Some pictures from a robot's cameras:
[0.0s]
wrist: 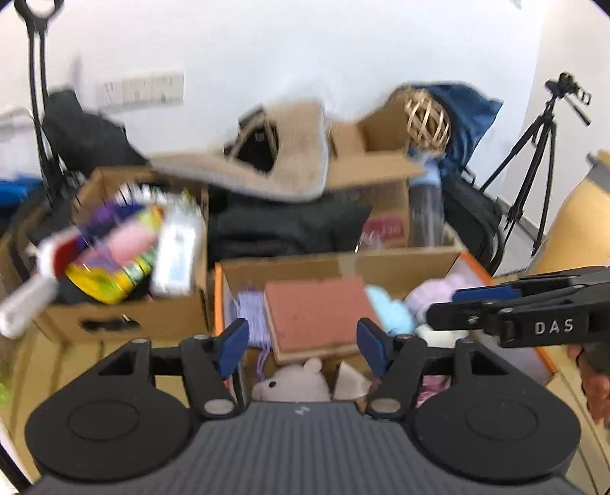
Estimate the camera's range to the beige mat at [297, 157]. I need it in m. 0.439m from the camera.
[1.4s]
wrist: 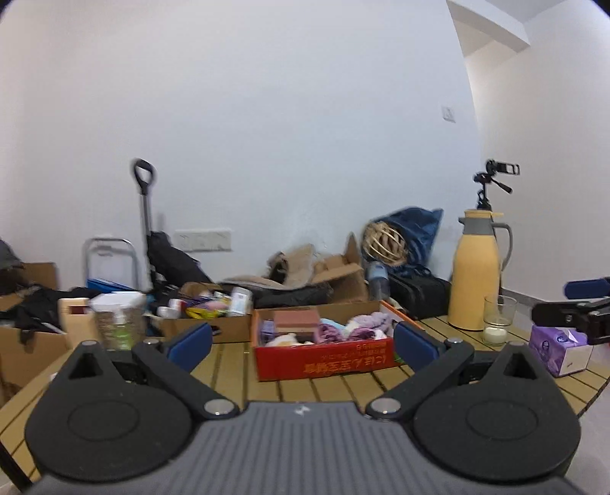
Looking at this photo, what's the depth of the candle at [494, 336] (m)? Depth: 0.520m.
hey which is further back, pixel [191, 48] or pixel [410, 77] It would be pixel [410, 77].
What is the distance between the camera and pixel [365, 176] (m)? 1.257m, roughly.
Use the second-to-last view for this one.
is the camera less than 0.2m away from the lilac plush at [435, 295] No
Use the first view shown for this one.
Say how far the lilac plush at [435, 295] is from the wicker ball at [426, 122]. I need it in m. They're about 0.559m apart.
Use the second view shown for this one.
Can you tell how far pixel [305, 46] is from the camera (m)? 1.137m or so.
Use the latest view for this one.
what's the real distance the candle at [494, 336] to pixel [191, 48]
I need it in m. ~1.634m
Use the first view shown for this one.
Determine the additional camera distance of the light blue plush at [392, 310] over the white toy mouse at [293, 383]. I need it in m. The light blue plush at [392, 310] sits 0.082m further back.
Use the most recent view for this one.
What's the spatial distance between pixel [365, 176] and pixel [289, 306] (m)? Just about 0.787m.
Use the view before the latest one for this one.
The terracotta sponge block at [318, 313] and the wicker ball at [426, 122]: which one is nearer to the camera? The terracotta sponge block is nearer the lens.
